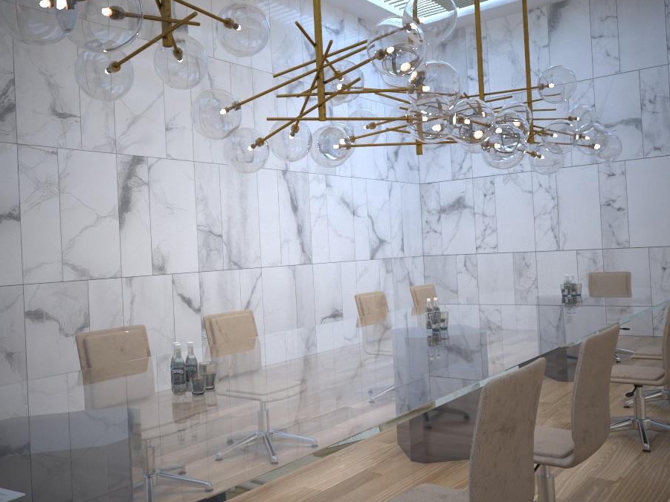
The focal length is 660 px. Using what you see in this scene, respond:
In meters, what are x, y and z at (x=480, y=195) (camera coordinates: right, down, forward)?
(2.38, -0.90, 10.71)

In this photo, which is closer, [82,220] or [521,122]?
[521,122]

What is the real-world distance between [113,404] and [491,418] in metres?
1.53

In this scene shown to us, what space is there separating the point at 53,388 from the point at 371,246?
24.0 feet

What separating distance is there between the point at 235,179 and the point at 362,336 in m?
4.05

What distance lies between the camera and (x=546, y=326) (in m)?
4.44

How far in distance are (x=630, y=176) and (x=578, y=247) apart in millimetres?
1255

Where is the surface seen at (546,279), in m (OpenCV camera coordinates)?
(3.25, 0.44, 10.08)

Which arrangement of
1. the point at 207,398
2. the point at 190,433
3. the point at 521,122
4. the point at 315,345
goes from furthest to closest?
the point at 521,122 > the point at 315,345 > the point at 207,398 > the point at 190,433

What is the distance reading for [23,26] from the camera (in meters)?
2.29

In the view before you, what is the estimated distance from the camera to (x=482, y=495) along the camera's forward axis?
208 cm

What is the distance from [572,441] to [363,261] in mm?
6935

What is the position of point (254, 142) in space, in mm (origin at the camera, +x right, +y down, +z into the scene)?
(-480, -651, 3938)

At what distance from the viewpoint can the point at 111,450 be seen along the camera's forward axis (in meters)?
2.04

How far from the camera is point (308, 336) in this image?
4.52 m

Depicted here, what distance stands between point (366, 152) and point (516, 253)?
2.85 meters

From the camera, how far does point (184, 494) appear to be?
64.3 inches

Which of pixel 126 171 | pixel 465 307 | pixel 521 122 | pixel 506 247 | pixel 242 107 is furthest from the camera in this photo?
pixel 506 247

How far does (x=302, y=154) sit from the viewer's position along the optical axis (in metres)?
4.18

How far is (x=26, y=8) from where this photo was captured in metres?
2.25

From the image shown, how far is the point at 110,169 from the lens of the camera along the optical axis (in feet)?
21.6

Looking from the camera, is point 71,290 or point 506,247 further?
point 506,247

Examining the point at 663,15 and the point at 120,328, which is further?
the point at 663,15
